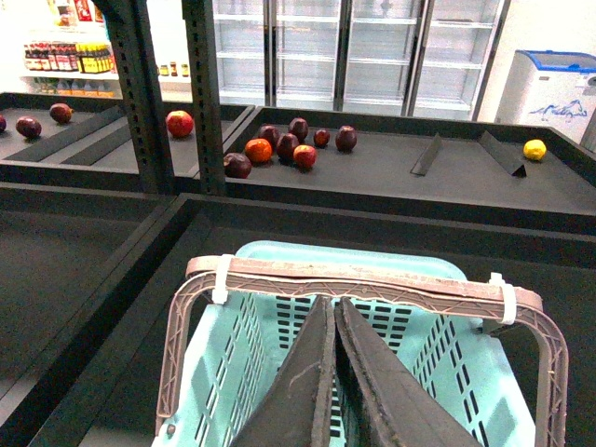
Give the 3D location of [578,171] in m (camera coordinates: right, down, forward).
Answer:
(0.933, -0.186, 1.222)

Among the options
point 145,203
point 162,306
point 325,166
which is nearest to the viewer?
point 162,306

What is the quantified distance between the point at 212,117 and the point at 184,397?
24.02 inches

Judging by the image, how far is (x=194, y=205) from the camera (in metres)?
0.87

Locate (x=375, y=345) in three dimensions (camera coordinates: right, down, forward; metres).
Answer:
(0.016, 0.025, 0.078)

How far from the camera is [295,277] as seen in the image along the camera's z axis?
0.28 meters

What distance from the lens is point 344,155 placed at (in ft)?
4.32

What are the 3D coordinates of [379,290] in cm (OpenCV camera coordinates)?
(5.9, 4.5, 26.9)

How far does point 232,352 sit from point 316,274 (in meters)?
0.19

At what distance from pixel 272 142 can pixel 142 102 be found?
0.58 m

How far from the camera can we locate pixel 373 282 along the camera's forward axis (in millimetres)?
269

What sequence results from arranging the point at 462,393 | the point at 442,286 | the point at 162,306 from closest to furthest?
1. the point at 442,286
2. the point at 462,393
3. the point at 162,306

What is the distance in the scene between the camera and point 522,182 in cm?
115.0

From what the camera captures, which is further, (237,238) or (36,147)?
(36,147)

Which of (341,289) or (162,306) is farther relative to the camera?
(162,306)

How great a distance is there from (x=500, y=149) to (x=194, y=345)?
1321mm

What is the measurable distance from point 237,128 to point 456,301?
125.0 cm

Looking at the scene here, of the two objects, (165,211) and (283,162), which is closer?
(165,211)

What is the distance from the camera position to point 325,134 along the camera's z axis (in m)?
1.37

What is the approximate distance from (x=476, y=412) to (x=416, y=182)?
0.87 m

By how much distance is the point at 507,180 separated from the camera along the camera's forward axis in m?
1.16

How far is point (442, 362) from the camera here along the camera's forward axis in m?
0.43

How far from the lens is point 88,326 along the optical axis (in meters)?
0.56
